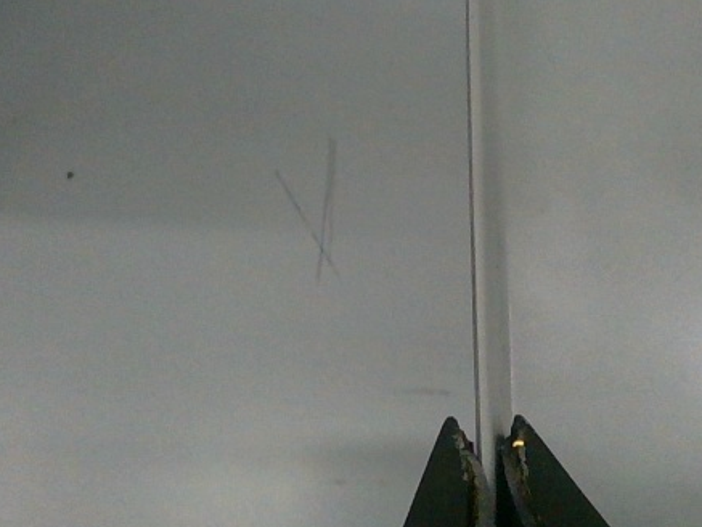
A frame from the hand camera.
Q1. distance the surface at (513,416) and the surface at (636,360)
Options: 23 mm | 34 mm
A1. 34 mm

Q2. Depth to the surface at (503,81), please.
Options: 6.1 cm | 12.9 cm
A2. 12.9 cm

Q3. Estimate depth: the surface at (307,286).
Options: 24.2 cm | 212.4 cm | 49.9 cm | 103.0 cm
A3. 103.0 cm

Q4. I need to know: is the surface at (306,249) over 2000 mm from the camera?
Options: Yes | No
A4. No

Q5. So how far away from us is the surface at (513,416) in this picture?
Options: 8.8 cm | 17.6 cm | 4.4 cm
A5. 8.8 cm

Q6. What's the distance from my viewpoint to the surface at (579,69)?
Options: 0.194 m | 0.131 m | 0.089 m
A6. 0.131 m

